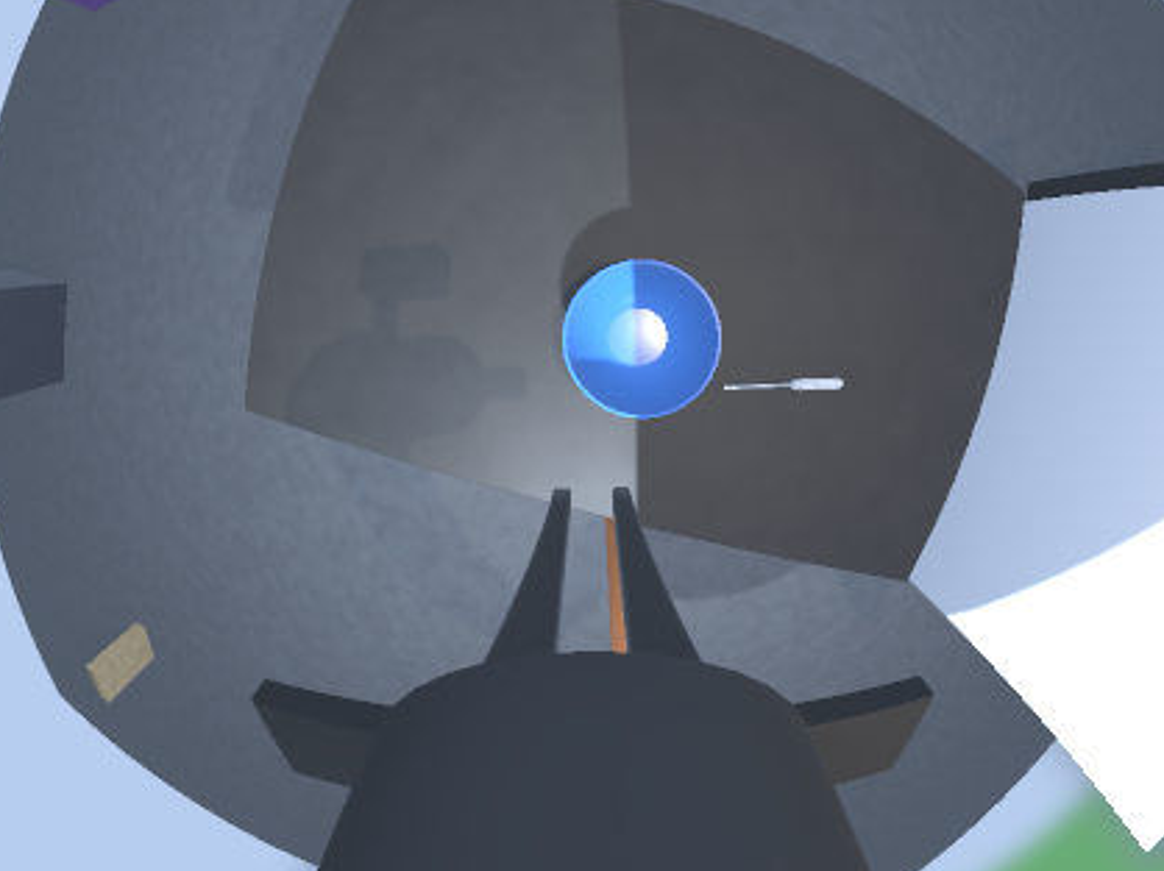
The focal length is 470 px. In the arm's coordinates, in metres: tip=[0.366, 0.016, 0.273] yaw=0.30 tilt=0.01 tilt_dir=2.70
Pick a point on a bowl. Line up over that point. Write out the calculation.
Bowl: pixel (641, 338)
Spot straight below the gripper: (592, 376)
Gap right in the image ≈ 0.049 m
Gap up in the image ≈ 0.035 m
Image right, in the arm's axes = (cos(yaw), sin(yaw)) = (cos(0.30), sin(0.30)) = (0.955, 0.296)
Image up, in the arm's axes = (-sin(yaw), cos(yaw)) = (-0.296, 0.955)
Move = gap right × image right + gap up × image up = 0.049 × (0.955, 0.296) + 0.035 × (-0.296, 0.955) = (0.036, 0.048) m
Target = tip + move = (0.366, 0.016) + (0.036, 0.048) = (0.402, 0.064) m
Distance to move = √(0.036² + 0.048²) = 0.060 m
Lined up already (within 0.02 m)? 0.060 ≥ 0.02, so no
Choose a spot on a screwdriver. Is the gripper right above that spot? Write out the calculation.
Screwdriver: pixel (797, 385)
Spot straight below the gripper: (592, 376)
Gap right in the image ≈ 0.215 m
Gap up in the image ≈ -0.009 m
Image right, in the arm's axes = (cos(yaw), sin(yaw)) = (cos(0.30), sin(0.30)) = (0.955, 0.296)
Image up, in the arm's axes = (-sin(yaw), cos(yaw)) = (-0.296, 0.955)
Move = gap right × image right + gap up × image up = 0.215 × (0.955, 0.296) + (-0.009) × (-0.296, 0.955) = (0.208, 0.055) m
Target = tip + move = (0.366, 0.016) + (0.208, 0.055) = (0.574, 0.071) m
Distance to move = √(0.208² + 0.055²) = 0.215 m
Lined up (within 0.02 m)? 0.215 ≥ 0.02, so no
